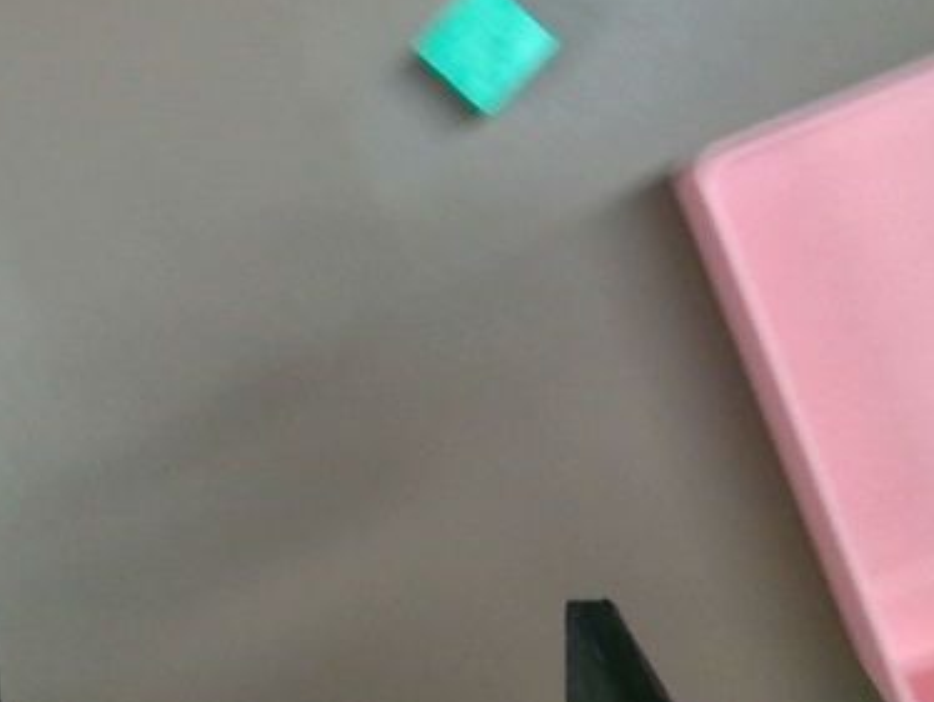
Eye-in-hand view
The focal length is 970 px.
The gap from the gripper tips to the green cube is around thirty-five centimetres.
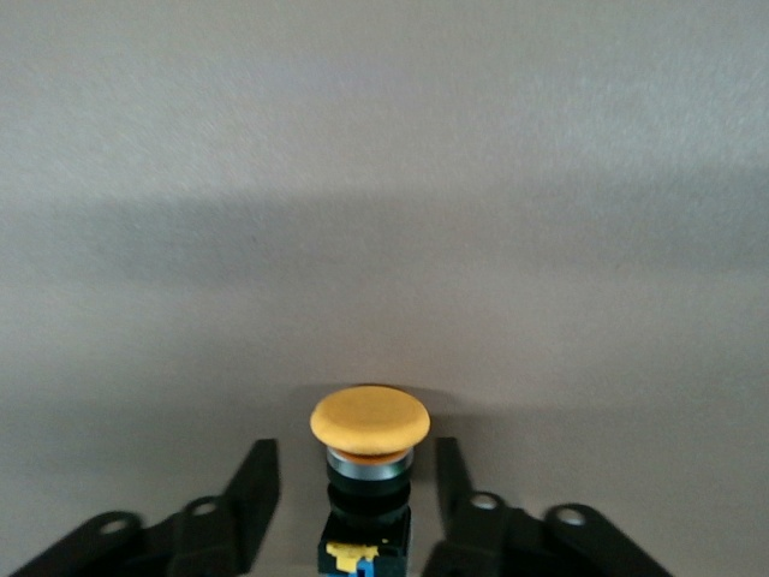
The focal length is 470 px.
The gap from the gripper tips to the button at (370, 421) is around three centimetres.
